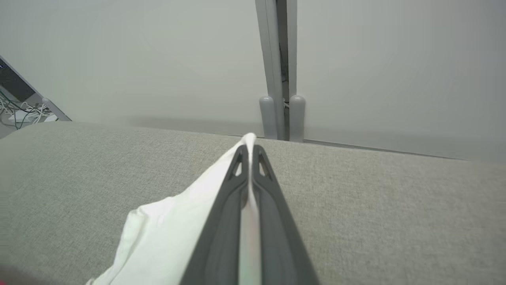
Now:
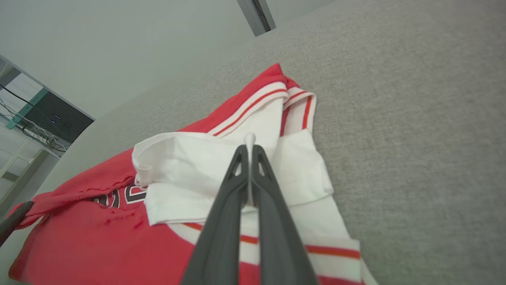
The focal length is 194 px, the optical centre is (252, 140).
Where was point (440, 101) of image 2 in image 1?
out of view
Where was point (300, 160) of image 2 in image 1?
out of view
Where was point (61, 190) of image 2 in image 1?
out of view
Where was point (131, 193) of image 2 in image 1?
out of view
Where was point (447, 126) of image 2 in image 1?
out of view
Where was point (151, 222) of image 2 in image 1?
out of view
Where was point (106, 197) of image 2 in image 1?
out of view
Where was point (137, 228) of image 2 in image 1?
out of view
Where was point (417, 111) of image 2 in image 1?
out of view
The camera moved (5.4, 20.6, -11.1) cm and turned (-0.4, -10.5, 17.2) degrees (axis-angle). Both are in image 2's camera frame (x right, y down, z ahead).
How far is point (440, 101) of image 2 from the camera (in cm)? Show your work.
Same point in image 1: out of view, so can't triangulate
Depth ~ 11.2 cm
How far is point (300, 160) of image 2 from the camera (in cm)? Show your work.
Same point in image 1: out of view, so can't triangulate
Depth ~ 12.0 cm
